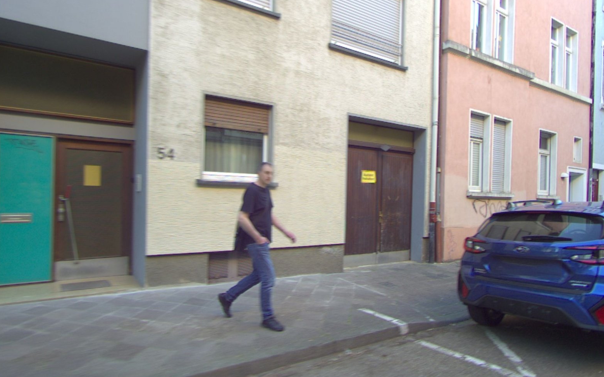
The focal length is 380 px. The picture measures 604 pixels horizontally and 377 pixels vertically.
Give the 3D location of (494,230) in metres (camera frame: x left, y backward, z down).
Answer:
(-2.15, -4.36, 0.45)

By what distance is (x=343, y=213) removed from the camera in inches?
297

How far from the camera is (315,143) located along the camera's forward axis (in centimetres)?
697

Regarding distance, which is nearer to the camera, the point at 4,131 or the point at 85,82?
the point at 4,131

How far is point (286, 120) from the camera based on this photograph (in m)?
6.59

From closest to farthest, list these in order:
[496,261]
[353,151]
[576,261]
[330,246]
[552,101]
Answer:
[576,261] → [496,261] → [330,246] → [353,151] → [552,101]

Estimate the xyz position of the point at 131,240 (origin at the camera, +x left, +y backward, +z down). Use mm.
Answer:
(2723, -5952, 793)

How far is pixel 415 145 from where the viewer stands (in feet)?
29.5

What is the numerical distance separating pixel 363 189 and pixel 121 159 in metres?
4.72

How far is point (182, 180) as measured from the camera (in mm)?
5561

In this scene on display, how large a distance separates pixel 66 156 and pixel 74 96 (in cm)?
87

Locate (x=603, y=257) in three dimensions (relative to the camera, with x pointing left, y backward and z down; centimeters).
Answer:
(-280, -365, 62)

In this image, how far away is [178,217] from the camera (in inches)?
218

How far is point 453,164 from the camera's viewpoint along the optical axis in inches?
360

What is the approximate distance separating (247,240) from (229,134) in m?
2.81

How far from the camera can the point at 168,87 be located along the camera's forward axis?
5428mm

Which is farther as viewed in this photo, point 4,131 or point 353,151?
point 353,151

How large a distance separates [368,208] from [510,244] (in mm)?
4130

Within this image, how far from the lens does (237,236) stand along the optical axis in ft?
13.6

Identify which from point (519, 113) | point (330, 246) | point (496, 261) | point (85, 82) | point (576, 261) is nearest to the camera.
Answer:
point (576, 261)

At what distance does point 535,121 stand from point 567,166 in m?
2.63

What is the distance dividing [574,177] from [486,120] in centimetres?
633

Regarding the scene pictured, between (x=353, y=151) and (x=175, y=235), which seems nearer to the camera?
(x=175, y=235)
